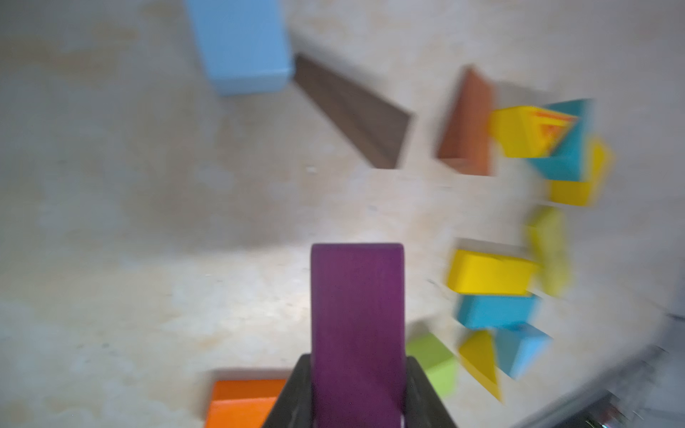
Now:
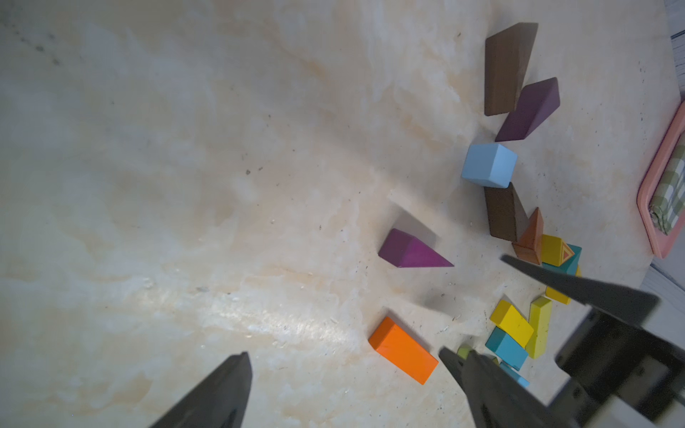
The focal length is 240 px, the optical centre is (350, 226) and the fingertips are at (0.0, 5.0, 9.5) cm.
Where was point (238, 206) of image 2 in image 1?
out of view
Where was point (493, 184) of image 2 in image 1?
[271, 79]
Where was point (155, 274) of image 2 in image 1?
out of view
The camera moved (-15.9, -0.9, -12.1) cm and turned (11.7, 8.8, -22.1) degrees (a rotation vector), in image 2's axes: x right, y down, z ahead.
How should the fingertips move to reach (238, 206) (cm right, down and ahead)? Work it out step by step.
Match in image 1: out of view, so can't triangulate
Depth by eye ≈ 15.1 cm
Right of the camera = (x − centre x) × depth / focal length = (238 − 350) × 15.1 / 240 = -7.0 cm
Down from the camera = (y − centre y) × depth / focal length = (206 − 226) × 15.1 / 240 = -1.3 cm
Offset = (right, down, depth) − fingertips = (-7.0, -1.3, 15.1) − (0.0, 5.0, 9.5) = (-7.0, -6.3, 5.6) cm
Between the fingers? no
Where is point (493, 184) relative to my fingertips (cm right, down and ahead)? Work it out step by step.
Match in image 1: (271, 79)
Lens distortion: small
With the camera's turn undone = (271, 79) rotated by (-11.7, -8.8, 22.1) degrees = (290, 111)
Shift in x = 290 − 493 = -203 px
Pixels from centre = 290 − 350 = -60 px
Depth = (focal length × move right − pixels from centre × move ahead) / shift = (240 × (-15.9) − (-60) × (-12.1)) / (-203) = (-3816 − 726) / (-203) = -4542 / (-203) = 22.4 cm
Right of the camera = (x − centre x) × depth / focal length = (493 − 350) × 22.4 / 240 = 13.3 cm
Down from the camera = (y − centre y) × depth / focal length = (184 − 226) × 22.4 / 240 = -3.9 cm
Offset = (right, down, depth) − fingertips = (13.3, -3.9, 22.4) − (0.0, 5.0, 9.5) = (13.3, -8.9, 12.9) cm
Between the fingers? no
